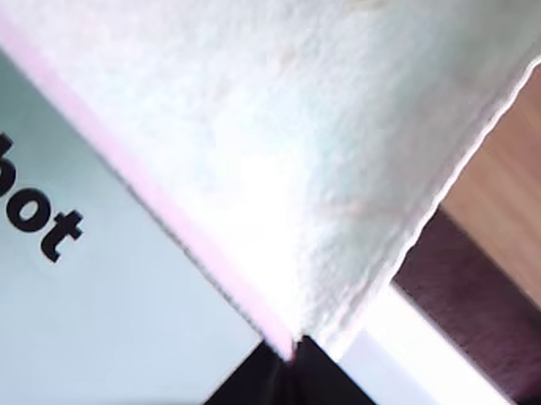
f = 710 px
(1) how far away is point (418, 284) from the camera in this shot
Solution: roughly 25.1 cm
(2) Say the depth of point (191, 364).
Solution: roughly 26.0 cm
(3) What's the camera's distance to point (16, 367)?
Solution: roughly 26.7 cm
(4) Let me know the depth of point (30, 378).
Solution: roughly 26.8 cm
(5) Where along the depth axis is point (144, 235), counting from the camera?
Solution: roughly 25.2 cm
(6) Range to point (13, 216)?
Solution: roughly 25.4 cm
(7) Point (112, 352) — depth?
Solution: roughly 26.2 cm
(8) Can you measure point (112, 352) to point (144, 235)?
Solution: roughly 4.6 cm
